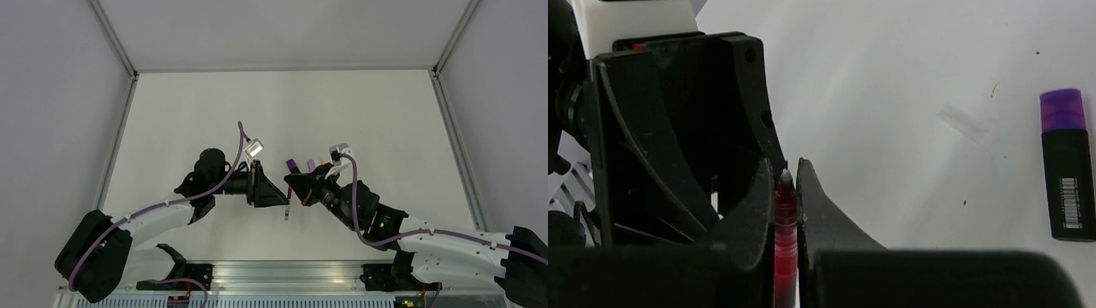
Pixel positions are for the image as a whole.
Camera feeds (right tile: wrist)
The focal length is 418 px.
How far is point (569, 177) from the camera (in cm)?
69.0
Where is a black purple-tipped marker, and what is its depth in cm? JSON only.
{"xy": [1070, 167], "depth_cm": 27.0}
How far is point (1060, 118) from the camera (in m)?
0.288
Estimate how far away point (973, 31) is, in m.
0.380
